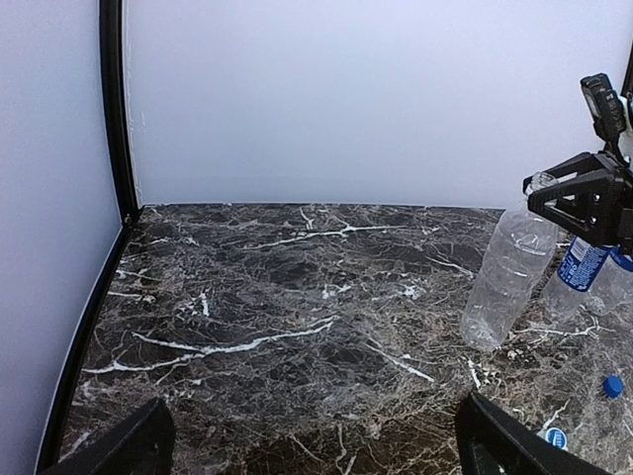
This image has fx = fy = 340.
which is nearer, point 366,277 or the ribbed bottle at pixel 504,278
the ribbed bottle at pixel 504,278
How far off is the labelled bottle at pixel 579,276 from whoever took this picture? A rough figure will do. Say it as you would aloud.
three hundred fifty-two millimetres
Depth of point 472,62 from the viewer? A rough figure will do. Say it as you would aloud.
five hundred thirty-seven millimetres
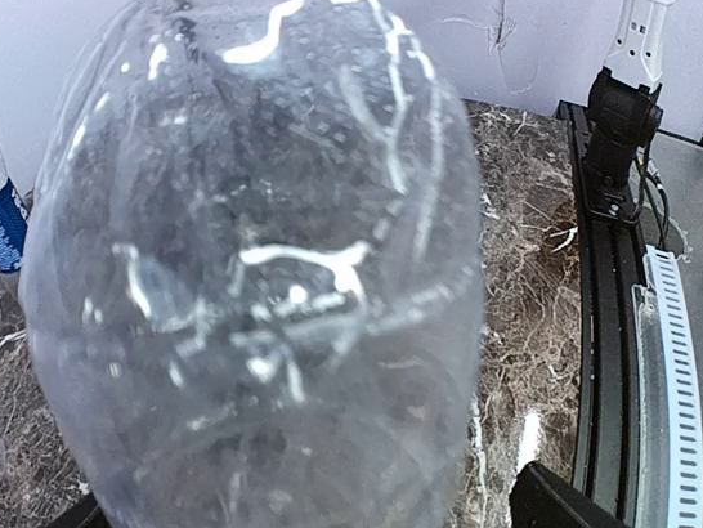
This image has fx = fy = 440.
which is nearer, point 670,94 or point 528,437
point 528,437
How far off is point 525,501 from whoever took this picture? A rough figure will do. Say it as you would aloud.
eighty-eight millimetres
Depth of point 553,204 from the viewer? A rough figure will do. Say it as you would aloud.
four hundred seventy-three millimetres
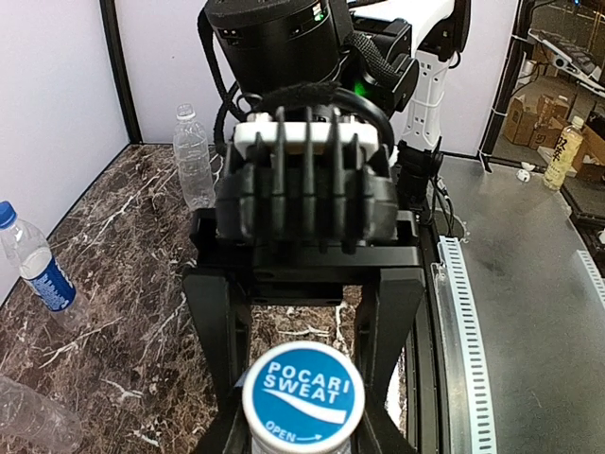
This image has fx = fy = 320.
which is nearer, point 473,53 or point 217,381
point 217,381
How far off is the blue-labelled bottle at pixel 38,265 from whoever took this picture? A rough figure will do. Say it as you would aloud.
three hundred sixteen millimetres
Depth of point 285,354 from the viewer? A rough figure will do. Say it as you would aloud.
eighty millimetres
